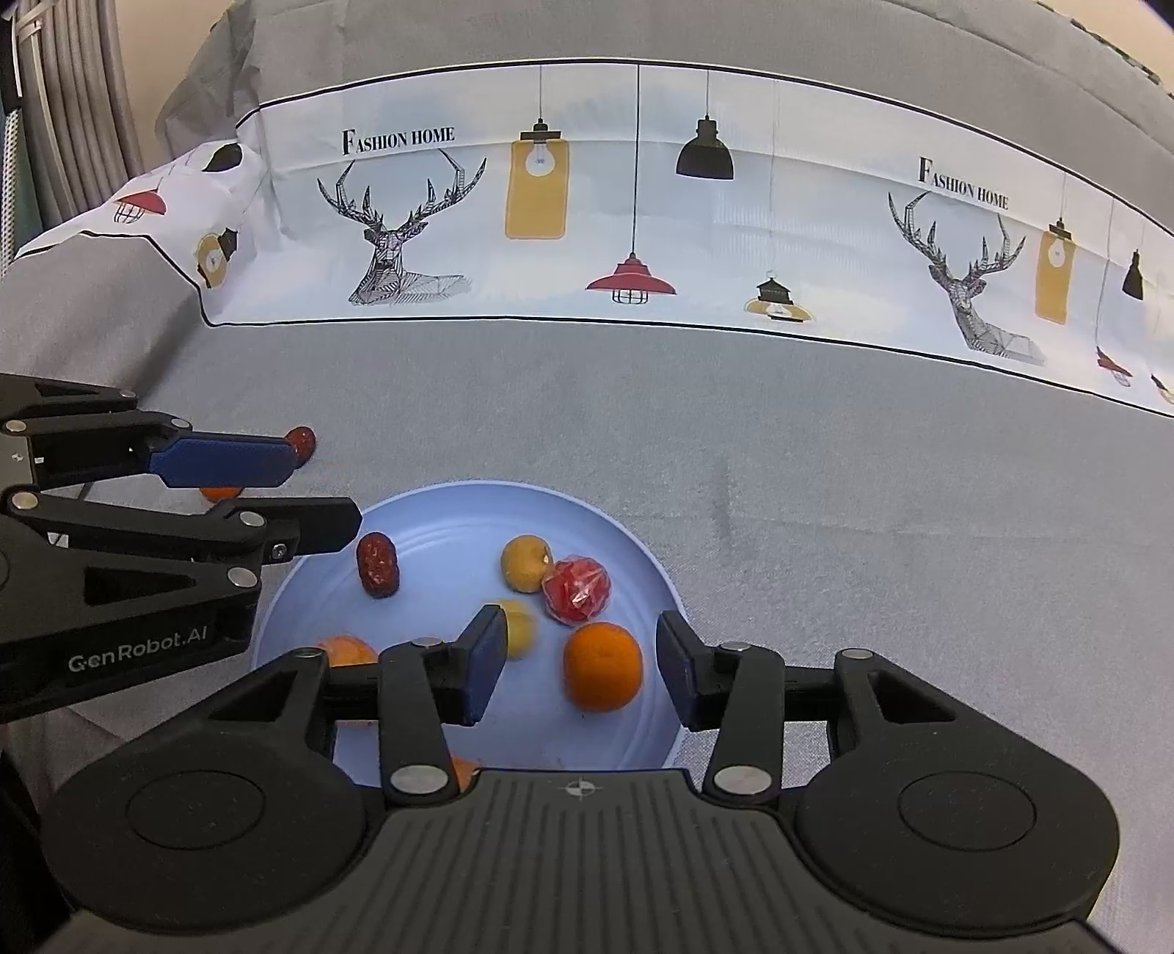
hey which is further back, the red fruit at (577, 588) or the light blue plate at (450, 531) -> the light blue plate
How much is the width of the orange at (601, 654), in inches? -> 1.3 in
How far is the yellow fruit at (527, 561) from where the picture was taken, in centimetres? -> 26.2 cm
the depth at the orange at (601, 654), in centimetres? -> 21.8 cm
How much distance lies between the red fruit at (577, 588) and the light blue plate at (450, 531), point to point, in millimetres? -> 85 mm
